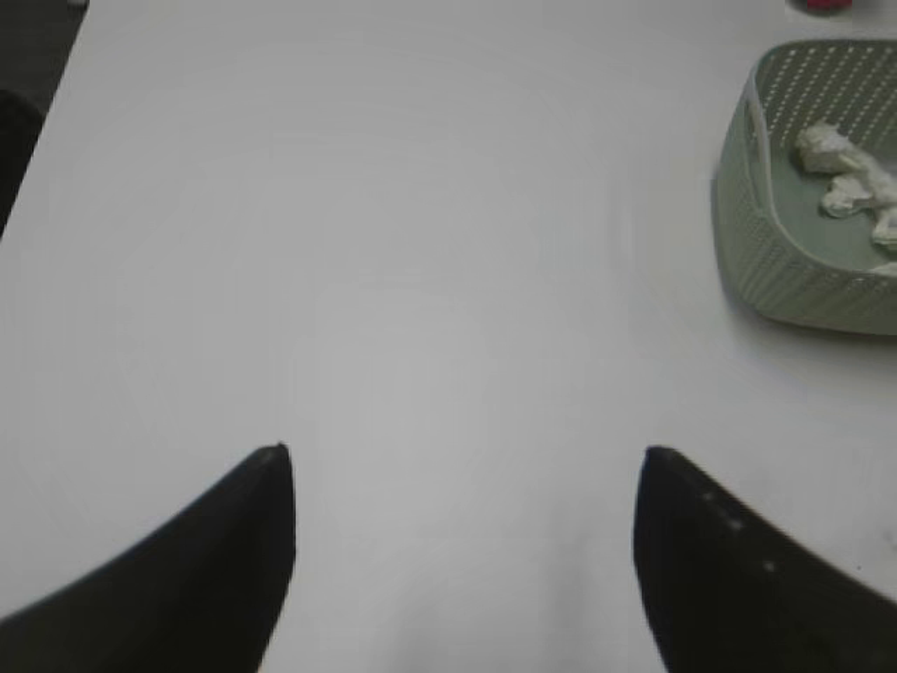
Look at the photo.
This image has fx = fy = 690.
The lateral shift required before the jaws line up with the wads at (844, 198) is 25 cm right.
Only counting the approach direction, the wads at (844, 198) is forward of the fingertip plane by 34 cm.
